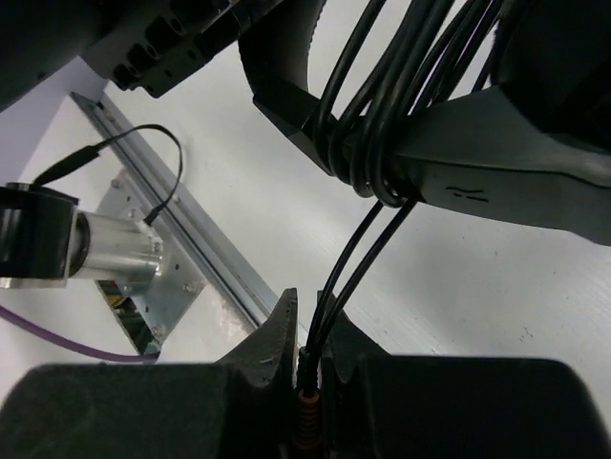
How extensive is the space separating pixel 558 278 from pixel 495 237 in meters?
0.04

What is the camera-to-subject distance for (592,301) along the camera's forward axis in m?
0.22

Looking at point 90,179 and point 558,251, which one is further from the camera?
point 90,179

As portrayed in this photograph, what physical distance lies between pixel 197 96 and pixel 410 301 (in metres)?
0.32

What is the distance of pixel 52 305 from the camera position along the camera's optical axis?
0.49m

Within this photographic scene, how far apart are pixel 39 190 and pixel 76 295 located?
8.72 inches

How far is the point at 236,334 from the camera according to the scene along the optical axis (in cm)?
33.9

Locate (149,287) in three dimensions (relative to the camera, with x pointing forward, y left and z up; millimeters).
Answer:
(397, 171, -58)

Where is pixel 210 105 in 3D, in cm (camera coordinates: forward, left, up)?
(40.5, 10.8, 13.7)

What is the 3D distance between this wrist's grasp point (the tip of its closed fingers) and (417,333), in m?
0.15

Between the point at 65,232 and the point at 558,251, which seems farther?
the point at 65,232

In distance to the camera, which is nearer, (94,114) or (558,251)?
(558,251)

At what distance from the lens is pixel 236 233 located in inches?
14.25

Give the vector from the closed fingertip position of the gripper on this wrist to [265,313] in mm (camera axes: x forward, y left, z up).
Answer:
(184, 37, -48)

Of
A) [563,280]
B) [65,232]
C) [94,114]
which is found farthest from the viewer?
[94,114]

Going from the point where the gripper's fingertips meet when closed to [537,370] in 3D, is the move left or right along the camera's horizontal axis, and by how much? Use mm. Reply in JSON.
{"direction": "right", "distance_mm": 22}

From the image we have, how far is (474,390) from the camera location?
32mm

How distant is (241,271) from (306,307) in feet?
0.25

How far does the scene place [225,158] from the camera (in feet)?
1.26

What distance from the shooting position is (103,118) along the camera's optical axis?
1.654 ft

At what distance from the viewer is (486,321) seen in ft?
0.82

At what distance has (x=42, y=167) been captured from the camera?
544 mm

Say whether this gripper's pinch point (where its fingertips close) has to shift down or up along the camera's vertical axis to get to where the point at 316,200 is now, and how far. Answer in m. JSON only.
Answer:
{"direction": "up", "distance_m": 0.051}

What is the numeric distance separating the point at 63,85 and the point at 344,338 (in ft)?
1.99

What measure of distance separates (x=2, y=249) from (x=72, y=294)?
230 mm

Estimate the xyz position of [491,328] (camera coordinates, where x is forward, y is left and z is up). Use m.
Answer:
(0.248, -0.121, -0.064)

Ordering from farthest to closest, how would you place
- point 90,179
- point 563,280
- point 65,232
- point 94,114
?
point 94,114 → point 90,179 → point 65,232 → point 563,280
